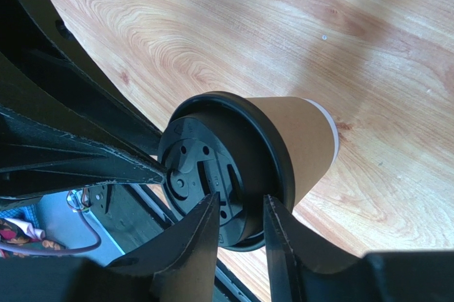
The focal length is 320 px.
How far to go forward till I'm level with the black lid in inches? 0.5 in
Gripper pointing at the black lid with under 1.8 in of offset from its axis? (yes/no) yes
